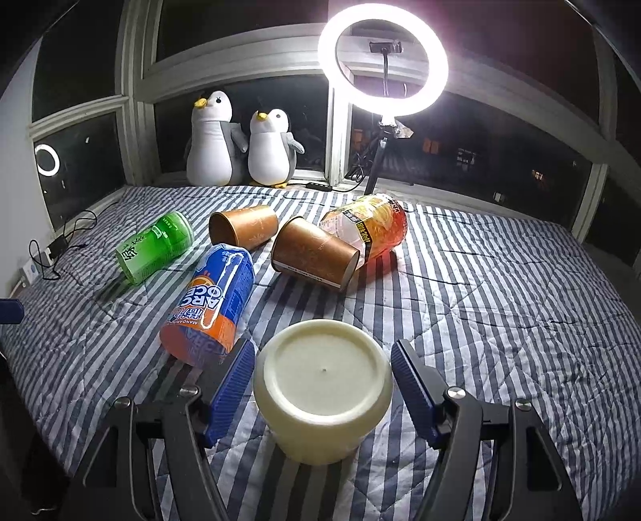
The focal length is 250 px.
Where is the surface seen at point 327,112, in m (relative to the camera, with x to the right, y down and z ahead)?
(0.014, -0.443, 0.556)

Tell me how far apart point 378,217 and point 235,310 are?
0.651 feet

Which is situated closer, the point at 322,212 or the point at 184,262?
the point at 184,262

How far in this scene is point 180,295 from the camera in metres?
0.277

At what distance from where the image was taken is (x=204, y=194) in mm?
545

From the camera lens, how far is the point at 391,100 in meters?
0.397

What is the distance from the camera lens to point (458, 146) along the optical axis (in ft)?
1.761

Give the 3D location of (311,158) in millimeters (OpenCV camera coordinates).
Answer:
(-29, -342, 652)

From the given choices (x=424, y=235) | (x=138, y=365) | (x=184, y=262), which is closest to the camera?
(x=138, y=365)

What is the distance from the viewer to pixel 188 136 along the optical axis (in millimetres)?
662

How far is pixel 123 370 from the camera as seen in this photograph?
18.2 cm

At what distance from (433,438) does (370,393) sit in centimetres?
4.4

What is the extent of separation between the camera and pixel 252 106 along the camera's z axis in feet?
1.854

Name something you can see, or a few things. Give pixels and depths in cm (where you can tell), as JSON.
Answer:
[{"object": "blue-orange cup", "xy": [210, 305], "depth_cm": 19.0}, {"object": "green cup", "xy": [154, 247], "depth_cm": 28.6}, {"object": "striped bedcover", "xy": [501, 305], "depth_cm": 27.6}, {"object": "cream-white cup", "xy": [323, 387], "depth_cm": 10.4}, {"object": "ring light", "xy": [383, 60]}, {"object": "clear orange cup", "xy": [371, 231]}]

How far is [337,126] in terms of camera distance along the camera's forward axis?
1.770 feet

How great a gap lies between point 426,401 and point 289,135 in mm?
630

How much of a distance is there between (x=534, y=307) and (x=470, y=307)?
130 mm

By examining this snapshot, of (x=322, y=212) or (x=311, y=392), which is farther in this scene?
(x=322, y=212)
